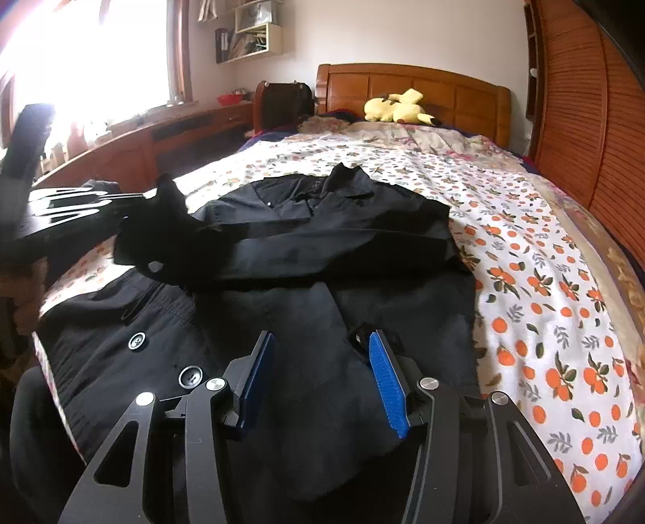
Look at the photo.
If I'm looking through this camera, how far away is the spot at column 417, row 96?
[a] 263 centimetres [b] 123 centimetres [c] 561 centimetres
[b] 123 centimetres
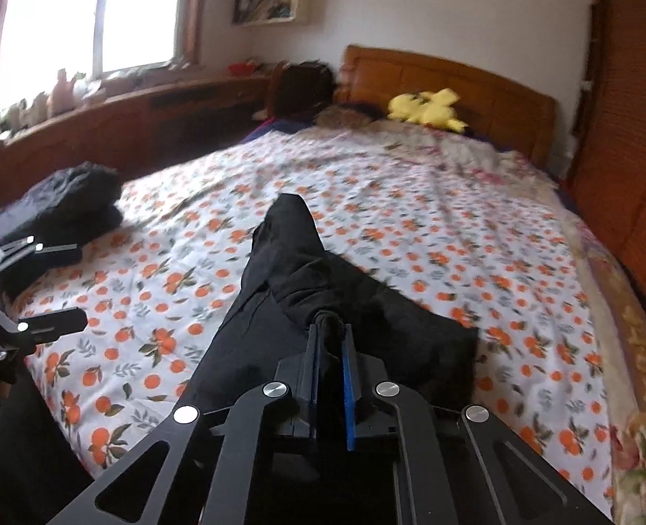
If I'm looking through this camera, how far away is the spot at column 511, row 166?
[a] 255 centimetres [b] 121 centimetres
[b] 121 centimetres
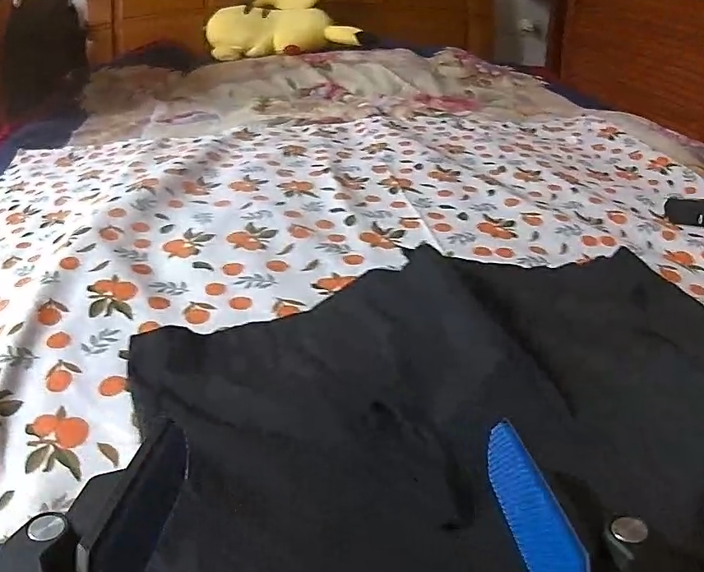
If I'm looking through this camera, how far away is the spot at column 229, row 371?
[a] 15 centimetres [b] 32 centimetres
[b] 32 centimetres
